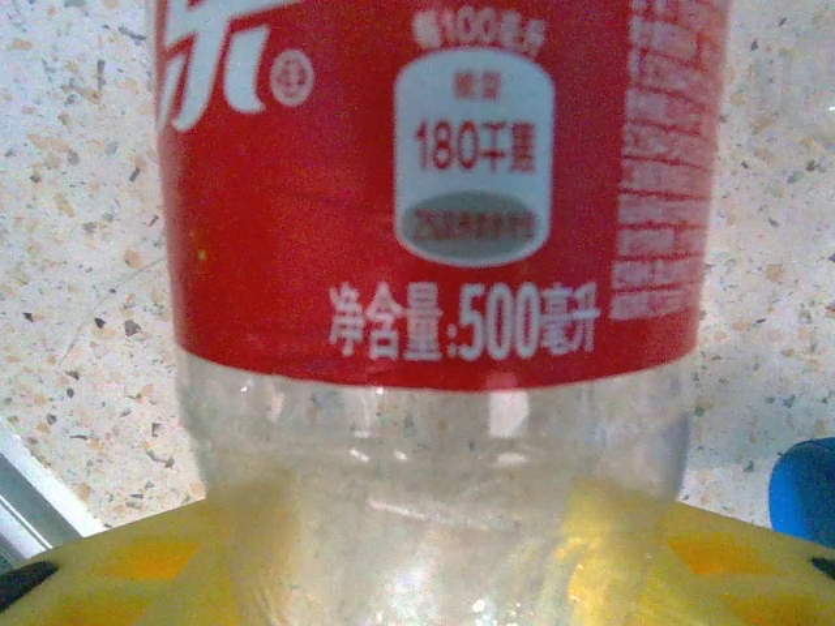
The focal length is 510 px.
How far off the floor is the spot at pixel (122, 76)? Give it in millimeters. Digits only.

0

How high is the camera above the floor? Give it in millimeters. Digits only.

97

